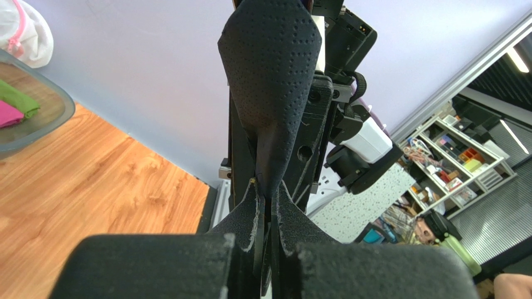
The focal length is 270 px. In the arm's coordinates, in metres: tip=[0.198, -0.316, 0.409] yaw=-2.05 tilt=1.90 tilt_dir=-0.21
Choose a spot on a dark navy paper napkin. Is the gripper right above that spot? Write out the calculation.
Dark navy paper napkin: pixel (271, 75)
Where the gripper would land: below the picture
Offset right in the picture ≈ -0.038 m
Offset up in the picture ≈ -0.020 m (measured in the arm's xy plane; from this camera angle, the point appears above the landing spot)
Picture right, in the arm's axes = (cos(yaw), sin(yaw)) = (cos(-2.05), sin(-2.05)) = (-0.461, -0.887)
Picture up, in the arm's axes = (-sin(yaw), cos(yaw)) = (0.887, -0.461)
Move = offset right · picture right + offset up · picture up = -0.038 · (-0.461, -0.887) + (-0.020) · (0.887, -0.461) = (0.000, 0.043) m
Goal = tip + move = (0.198, -0.316) + (0.000, 0.043) = (0.198, -0.273) m
Length of the move = √(0.000² + 0.043²) = 0.043 m
Lined up (within 0.02 m)? 0.043 ≥ 0.02, so no
